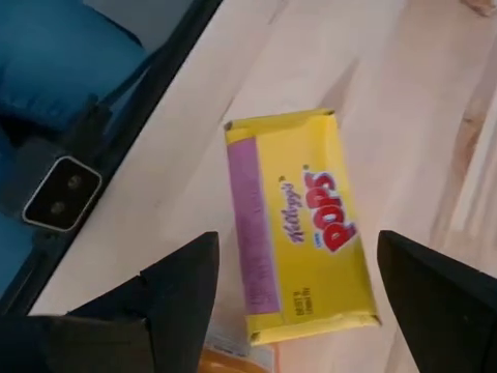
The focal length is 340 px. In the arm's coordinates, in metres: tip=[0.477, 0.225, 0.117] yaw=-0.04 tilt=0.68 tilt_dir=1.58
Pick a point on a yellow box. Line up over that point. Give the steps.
Yellow box: at (303, 269)
Going straight down, the gripper lands at: (302, 243)
Offset right in the picture ≈ -0.001 m
Offset up in the picture ≈ -0.009 m
Picture right, in the arm's axes = (cos(yaw), sin(yaw)) = (cos(-0.04), sin(-0.04)) = (0.999, -0.040)
Picture up, in the arm's axes = (-sin(yaw), cos(yaw)) = (0.040, 0.999)
Move = offset right · picture right + offset up · picture up = -0.001 · (0.999, -0.040) + (-0.009) · (0.040, 0.999) = (-0.001, -0.009) m
New position = tip + move = (0.477, 0.225) + (-0.001, -0.009) = (0.476, 0.216) m
Length of the move = √((-0.001)² + (-0.009)²) = 0.009 m
Already lined up (within 0.02 m)? 0.009 < 0.02, so yes
